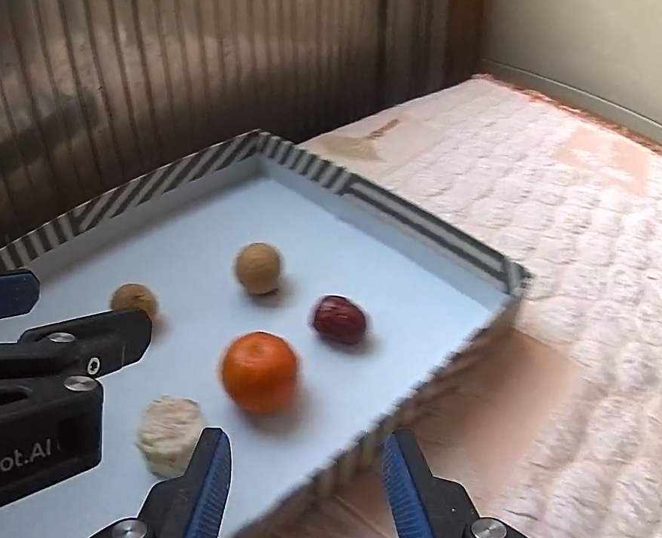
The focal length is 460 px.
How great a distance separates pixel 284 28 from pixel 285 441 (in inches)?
17.97

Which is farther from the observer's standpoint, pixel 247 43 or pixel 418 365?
pixel 247 43

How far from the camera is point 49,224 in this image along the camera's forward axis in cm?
24.6

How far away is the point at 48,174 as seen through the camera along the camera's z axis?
0.338 meters

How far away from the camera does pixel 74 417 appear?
0.075 metres

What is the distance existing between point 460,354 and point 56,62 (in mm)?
360

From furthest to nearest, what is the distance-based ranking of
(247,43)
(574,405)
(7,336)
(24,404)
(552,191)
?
(247,43) > (552,191) > (7,336) > (574,405) > (24,404)

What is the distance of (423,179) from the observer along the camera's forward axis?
1.165 feet

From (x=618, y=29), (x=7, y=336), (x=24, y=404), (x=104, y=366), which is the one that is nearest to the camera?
(x=24, y=404)

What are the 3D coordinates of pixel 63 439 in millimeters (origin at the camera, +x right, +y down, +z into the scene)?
(-51, 31, 73)

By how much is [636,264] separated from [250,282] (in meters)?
0.268

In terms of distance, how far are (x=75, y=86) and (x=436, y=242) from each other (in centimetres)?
31.3

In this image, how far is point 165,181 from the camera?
29.6 centimetres

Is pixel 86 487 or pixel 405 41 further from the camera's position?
pixel 405 41

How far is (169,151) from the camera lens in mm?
434

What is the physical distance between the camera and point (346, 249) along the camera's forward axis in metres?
0.279

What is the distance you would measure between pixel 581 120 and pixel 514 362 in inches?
17.00

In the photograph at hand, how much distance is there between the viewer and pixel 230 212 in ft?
1.015

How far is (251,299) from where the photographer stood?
0.245 m

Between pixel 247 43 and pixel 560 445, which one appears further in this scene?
pixel 247 43

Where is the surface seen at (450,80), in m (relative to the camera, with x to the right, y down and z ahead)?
(0.208, -0.327, 0.737)

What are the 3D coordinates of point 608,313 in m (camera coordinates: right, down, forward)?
(0.169, 0.022, 0.245)

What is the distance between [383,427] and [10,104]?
0.352 meters
